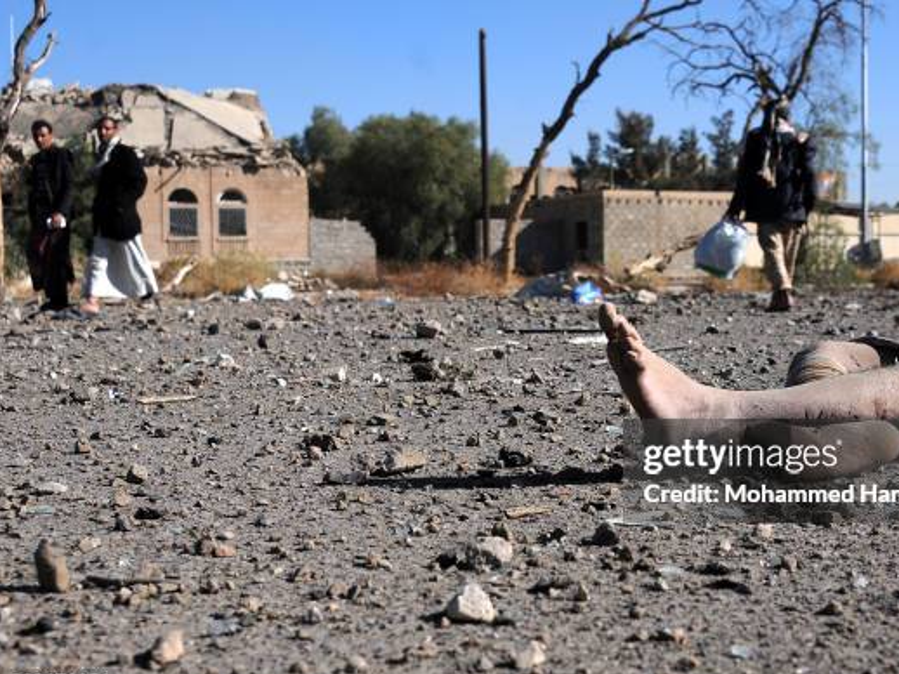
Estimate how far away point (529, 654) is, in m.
1.907
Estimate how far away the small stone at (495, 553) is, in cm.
246.7
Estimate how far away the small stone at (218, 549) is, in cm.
258.6
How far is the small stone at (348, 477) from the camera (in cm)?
332.8
